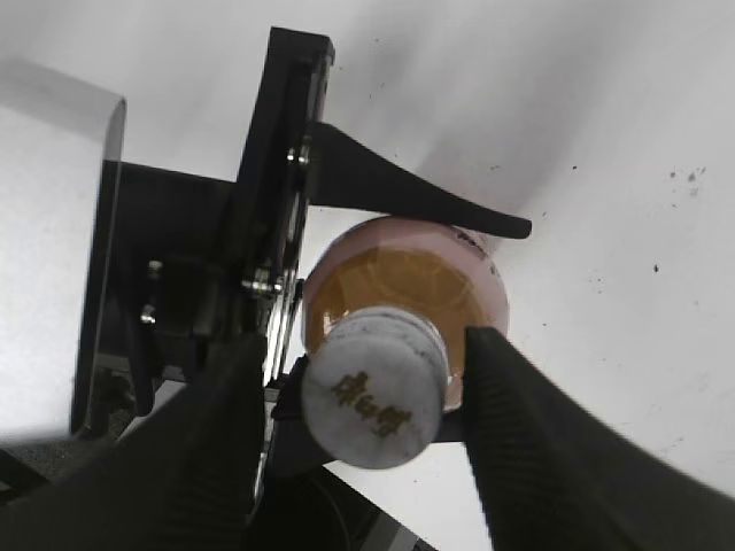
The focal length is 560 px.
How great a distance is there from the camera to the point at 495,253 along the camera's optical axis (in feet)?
1.047

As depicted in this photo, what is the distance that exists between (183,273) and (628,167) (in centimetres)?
25.1

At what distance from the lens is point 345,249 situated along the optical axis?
0.154 m

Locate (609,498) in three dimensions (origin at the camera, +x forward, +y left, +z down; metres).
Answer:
(0.064, -0.027, 0.028)

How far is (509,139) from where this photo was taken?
0.311 meters

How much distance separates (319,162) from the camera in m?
0.156

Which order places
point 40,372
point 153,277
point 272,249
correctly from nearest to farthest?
1. point 40,372
2. point 153,277
3. point 272,249

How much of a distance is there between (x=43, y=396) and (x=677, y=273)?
0.302 metres

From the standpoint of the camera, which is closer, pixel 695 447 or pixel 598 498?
pixel 598 498

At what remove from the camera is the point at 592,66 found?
29.9 centimetres

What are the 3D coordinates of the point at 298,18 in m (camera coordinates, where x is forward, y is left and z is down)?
(0.321, 0.041, -0.133)

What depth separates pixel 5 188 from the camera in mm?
91

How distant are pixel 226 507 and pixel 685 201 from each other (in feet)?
0.946

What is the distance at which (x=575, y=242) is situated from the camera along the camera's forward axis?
31.1cm

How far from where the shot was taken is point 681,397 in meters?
0.310

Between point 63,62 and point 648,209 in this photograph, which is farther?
point 63,62
